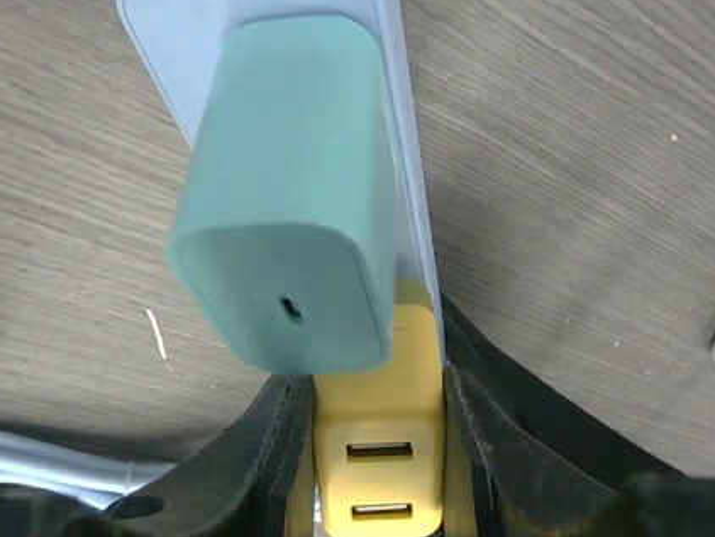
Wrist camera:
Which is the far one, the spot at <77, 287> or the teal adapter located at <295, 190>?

The spot at <77, 287>.

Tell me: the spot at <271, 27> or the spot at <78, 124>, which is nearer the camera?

The spot at <271, 27>.

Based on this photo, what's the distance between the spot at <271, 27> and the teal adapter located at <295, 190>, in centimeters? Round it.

3 centimetres.

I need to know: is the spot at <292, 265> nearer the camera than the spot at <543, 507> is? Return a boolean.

False

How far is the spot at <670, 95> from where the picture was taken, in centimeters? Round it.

23 centimetres.

